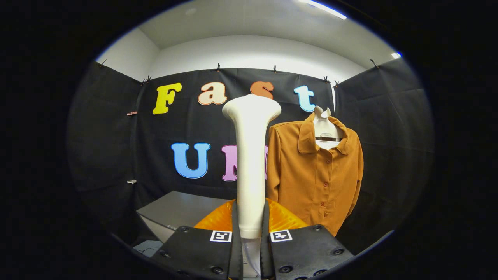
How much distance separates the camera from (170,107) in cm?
86.1

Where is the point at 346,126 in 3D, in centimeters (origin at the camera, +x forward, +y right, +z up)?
(91.8, 87.7, 19.4)

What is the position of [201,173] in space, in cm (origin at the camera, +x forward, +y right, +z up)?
(92.0, -38.3, -25.3)

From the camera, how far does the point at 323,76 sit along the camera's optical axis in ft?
3.391

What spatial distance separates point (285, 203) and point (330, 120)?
15.67 inches

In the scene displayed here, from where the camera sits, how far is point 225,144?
37.20 inches

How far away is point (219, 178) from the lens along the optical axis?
94.0 centimetres

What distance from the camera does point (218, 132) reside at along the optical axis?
36.82 inches

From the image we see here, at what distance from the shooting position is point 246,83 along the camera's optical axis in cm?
94.4

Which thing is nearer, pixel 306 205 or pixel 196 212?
pixel 306 205

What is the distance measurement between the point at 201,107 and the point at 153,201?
0.822 m

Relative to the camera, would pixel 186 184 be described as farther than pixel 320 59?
No

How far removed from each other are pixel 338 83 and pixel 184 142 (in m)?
1.636

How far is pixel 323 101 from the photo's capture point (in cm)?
104.0

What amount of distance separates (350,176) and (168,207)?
78.2 centimetres

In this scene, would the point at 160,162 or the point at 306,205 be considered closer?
the point at 306,205

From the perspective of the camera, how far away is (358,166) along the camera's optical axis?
0.391 meters
